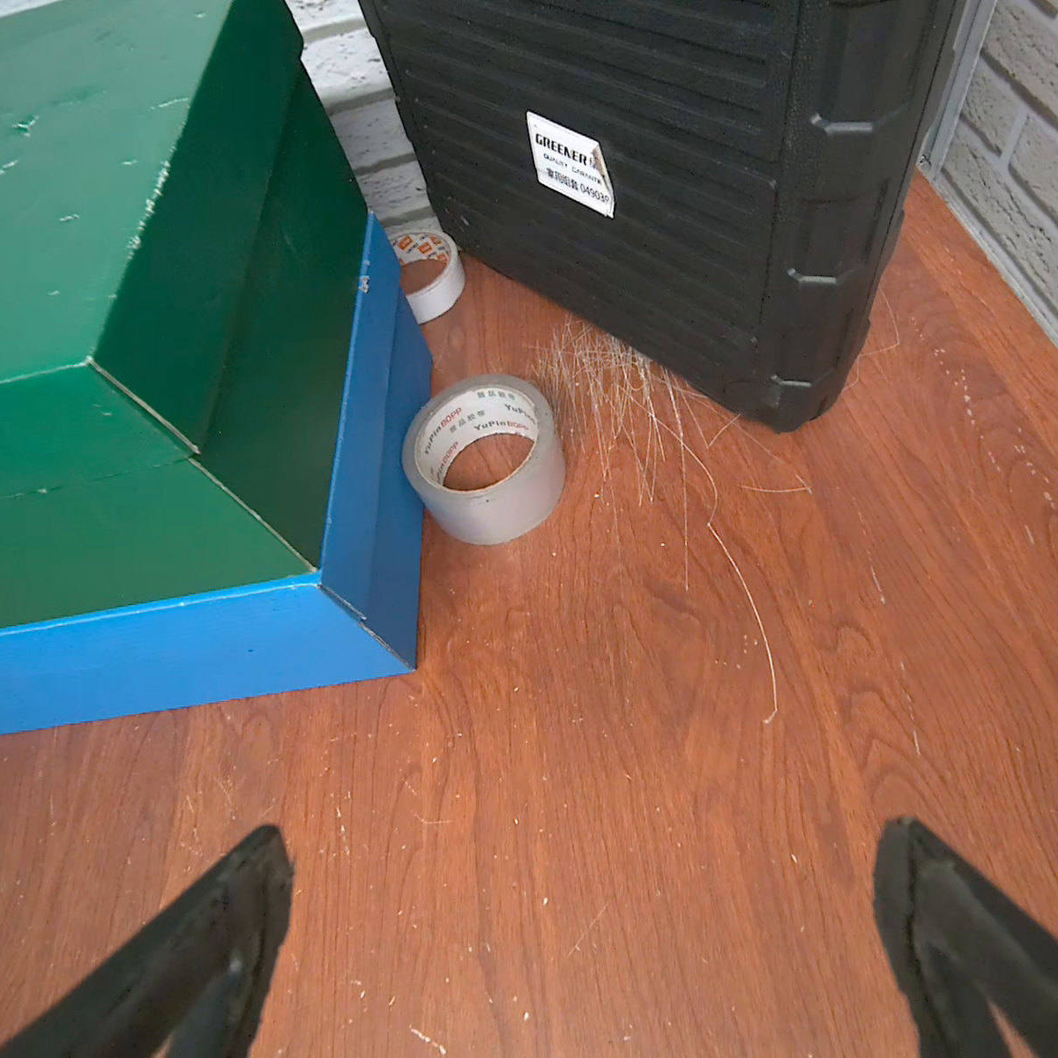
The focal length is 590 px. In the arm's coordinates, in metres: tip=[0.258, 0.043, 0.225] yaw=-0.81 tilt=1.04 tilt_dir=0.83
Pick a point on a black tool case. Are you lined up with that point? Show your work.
Black tool case: at (733, 122)
Going straight down, the gripper lands at: (652, 907)
Error right in the picture ≈ 0.055 m
Error up in the picture ≈ 0.264 m
Picture right, in the arm's axes = (cos(yaw), sin(yaw)) = (cos(-0.81), sin(-0.81)) = (0.689, -0.724)
Picture up, in the arm's axes = (-sin(yaw), cos(yaw)) = (0.724, 0.689)
Move = error right × picture right + error up × picture up = 0.055 × (0.689, -0.724) + 0.264 × (0.724, 0.689) = (0.229, 0.142) m
New position = tip + move = (0.258, 0.043) + (0.229, 0.142) = (0.487, 0.185) m
Length of the move = √(0.229² + 0.142²) = 0.269 m
Lined up (within 0.02 m)? 0.269 ≥ 0.02, so no
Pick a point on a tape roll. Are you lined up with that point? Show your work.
Tape roll: at (491, 406)
Going straight down, the gripper lands at: (652, 907)
Error right in the picture ≈ -0.095 m
Error up in the picture ≈ 0.273 m
Picture right, in the arm's axes = (cos(yaw), sin(yaw)) = (cos(-0.81), sin(-0.81)) = (0.689, -0.724)
Picture up, in the arm's axes = (-sin(yaw), cos(yaw)) = (0.724, 0.689)
Move = error right × picture right + error up × picture up = -0.095 × (0.689, -0.724) + 0.273 × (0.724, 0.689) = (0.132, 0.257) m
New position = tip + move = (0.258, 0.043) + (0.132, 0.257) = (0.390, 0.300) m
Length of the move = √(0.132² + 0.257²) = 0.289 m
Lined up (within 0.02 m)? 0.289 ≥ 0.02, so no
